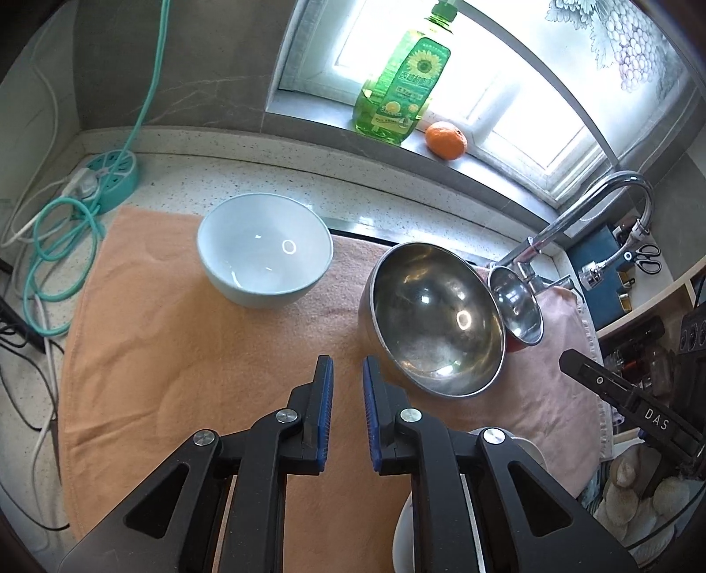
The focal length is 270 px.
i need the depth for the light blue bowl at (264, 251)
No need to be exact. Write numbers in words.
nine inches

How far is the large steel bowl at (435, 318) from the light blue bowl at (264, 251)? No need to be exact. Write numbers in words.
seven inches

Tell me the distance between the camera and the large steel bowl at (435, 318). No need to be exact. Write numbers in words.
ten inches

